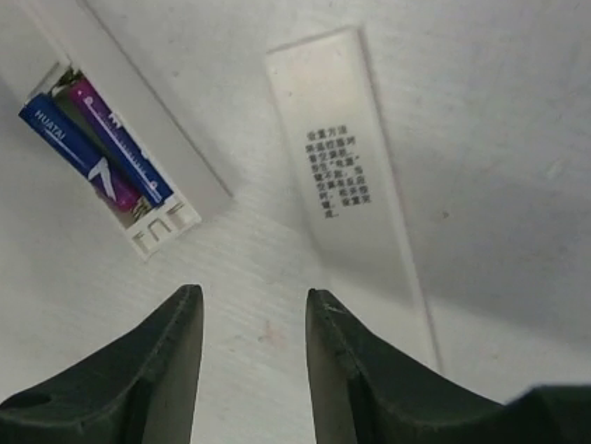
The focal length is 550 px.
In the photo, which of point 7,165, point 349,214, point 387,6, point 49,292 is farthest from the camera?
point 49,292

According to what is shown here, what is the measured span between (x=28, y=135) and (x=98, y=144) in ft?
0.176

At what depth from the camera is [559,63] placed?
136 mm

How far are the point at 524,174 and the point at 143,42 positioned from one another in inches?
4.63

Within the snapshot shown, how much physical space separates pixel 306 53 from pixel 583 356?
118 mm

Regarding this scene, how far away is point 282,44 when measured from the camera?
156 mm

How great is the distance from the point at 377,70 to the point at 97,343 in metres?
0.167

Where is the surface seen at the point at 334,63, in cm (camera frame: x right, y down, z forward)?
(1.0, -4.2, 14.9)

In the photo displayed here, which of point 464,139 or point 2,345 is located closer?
point 464,139

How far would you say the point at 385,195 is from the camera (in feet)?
0.519

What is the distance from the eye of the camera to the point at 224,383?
218mm

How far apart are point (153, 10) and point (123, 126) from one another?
3.6 centimetres

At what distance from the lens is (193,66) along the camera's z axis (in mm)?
167

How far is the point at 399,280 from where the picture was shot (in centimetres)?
17.3

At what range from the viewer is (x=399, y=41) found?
145 millimetres

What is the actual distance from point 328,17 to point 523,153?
0.205 ft

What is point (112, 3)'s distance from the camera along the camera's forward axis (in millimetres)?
167

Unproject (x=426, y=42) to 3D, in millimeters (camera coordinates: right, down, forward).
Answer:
(33, -46, 143)

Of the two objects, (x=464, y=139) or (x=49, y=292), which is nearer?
(x=464, y=139)

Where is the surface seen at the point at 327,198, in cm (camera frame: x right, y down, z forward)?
(0.9, -0.7, 16.5)

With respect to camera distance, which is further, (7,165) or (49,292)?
(49,292)

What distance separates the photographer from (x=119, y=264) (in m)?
0.211

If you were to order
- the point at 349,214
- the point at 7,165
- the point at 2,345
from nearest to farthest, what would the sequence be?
the point at 349,214 → the point at 7,165 → the point at 2,345
